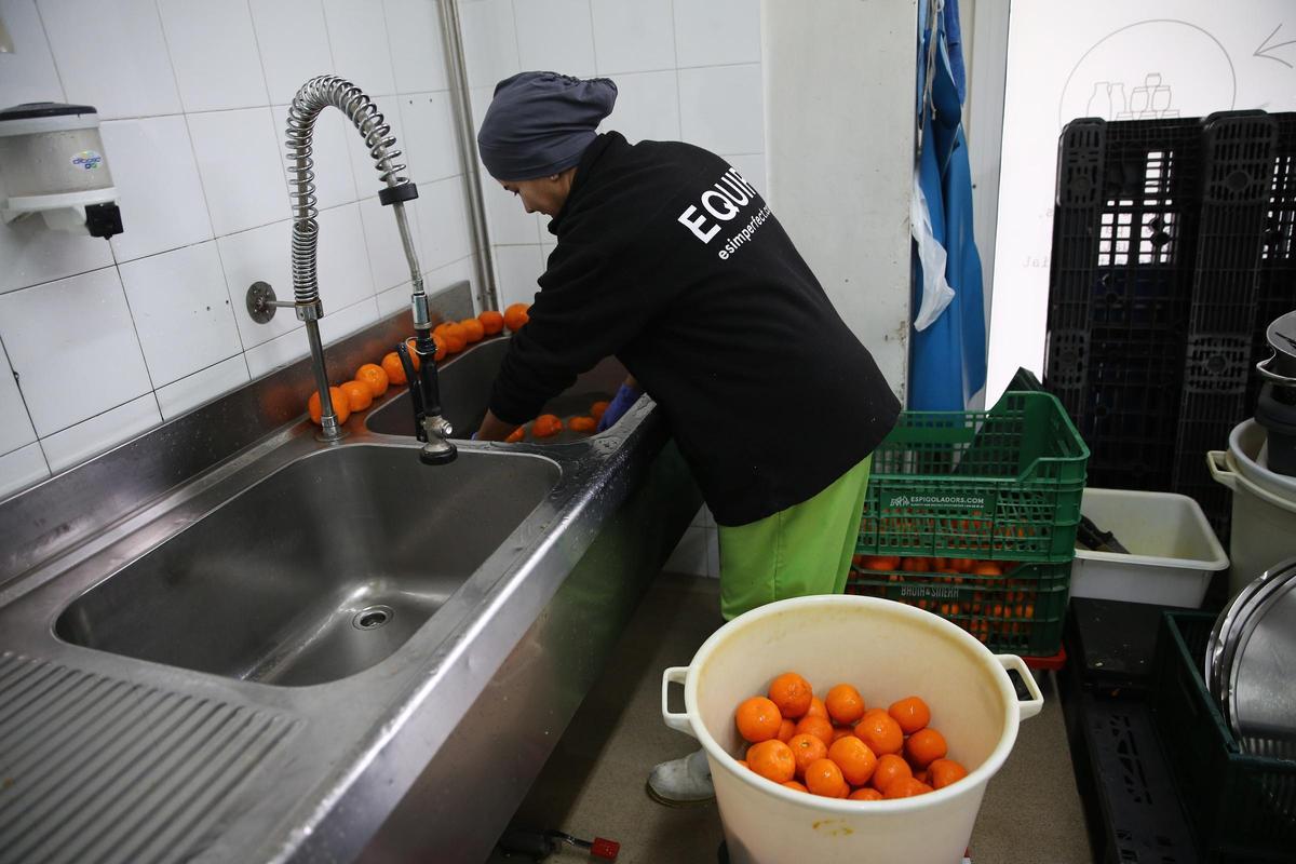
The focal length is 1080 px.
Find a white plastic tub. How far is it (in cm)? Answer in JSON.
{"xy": [1151, 547], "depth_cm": 246.1}
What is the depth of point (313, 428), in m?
2.000
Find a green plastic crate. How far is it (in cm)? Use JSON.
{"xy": [979, 485], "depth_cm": 215.1}
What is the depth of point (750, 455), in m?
1.818
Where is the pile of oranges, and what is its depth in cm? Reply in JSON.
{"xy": [842, 742], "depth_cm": 165.7}
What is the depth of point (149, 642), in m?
1.615
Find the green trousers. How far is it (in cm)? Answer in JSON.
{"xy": [793, 548], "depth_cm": 193.8}
